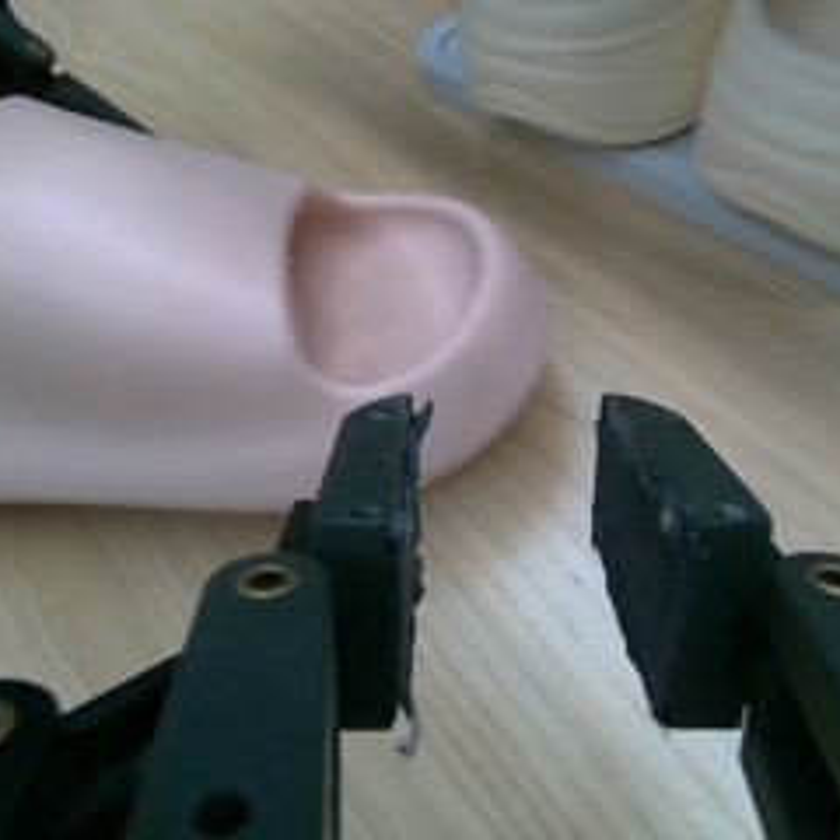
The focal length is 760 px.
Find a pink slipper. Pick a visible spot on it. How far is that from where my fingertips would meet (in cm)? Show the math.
Where the fingertips would meet: pixel (506, 463), depth ≈ 11.2 cm
Pink slipper: pixel (120, 330), depth ≈ 16.5 cm
Forward = object depth − fingertip depth = 16.5 − 11.2 = 5.3 cm
Right of the fingertips ≈ -7.9 cm
Down from the fingertips ≈ -2.6 cm
Total distance = √(forward² + right² + down²) = √(5.3² + (-7.9)² + (-2.6)²) = 9.9 cm
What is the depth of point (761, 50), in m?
0.174
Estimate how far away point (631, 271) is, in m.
0.226
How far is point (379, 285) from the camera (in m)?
0.198
